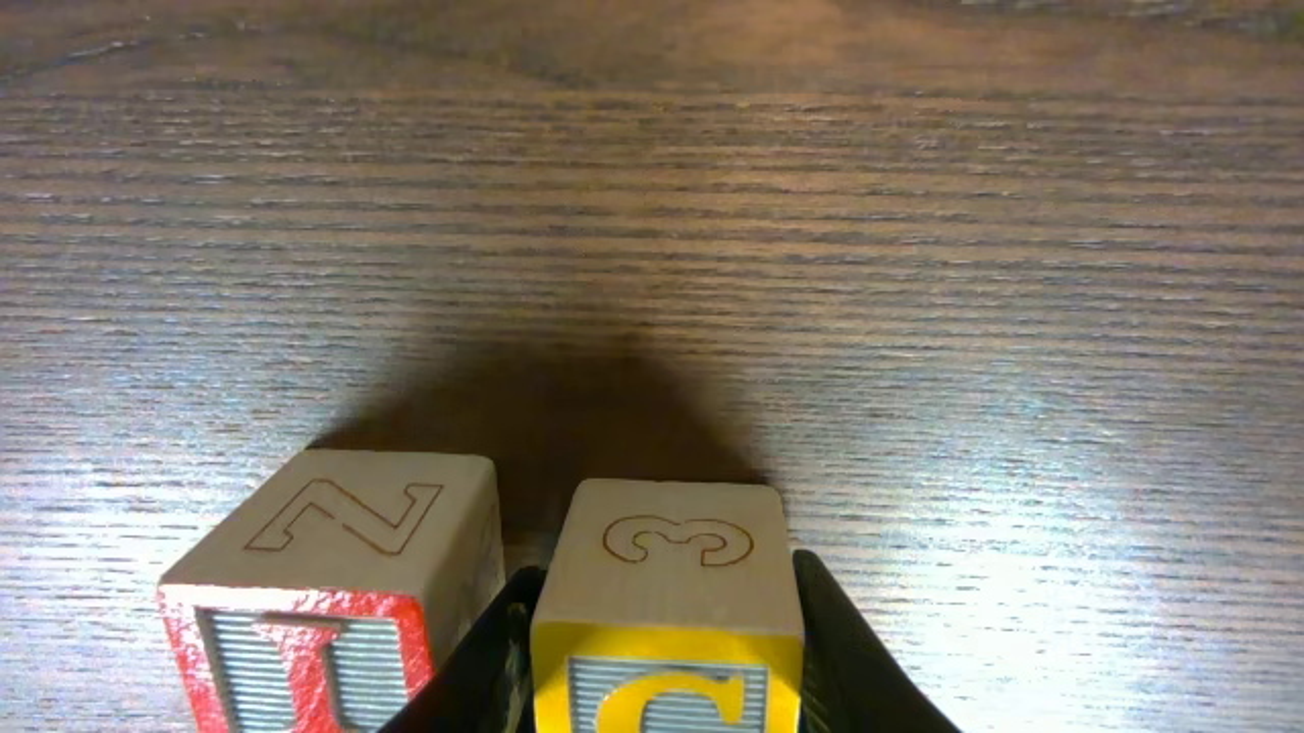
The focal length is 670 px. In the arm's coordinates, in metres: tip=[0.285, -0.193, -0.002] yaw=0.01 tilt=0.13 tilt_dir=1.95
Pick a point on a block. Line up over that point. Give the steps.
Block: pixel (667, 613)
Where the gripper would land: (645, 601)
Offset right in the image ~ 0.004 m
Offset up in the image ~ 0.014 m
Image right, in the arm's axes = (cos(yaw), sin(yaw)) = (cos(0.01), sin(0.01)) = (1.000, 0.010)
Image up, in the arm's axes = (-sin(yaw), cos(yaw)) = (-0.010, 1.000)
Move = offset right * image right + offset up * image up = 0.004 * (1.000, 0.010) + 0.014 * (-0.010, 1.000) = (0.004, 0.014) m
Target = tip + move = (0.285, -0.193) + (0.004, 0.014) = (0.289, -0.179) m
Distance to move = sqrt(0.004**2 + 0.014**2) = 0.015 m
Already lined up (within 0.02 m)? 0.015 < 0.02, so yes
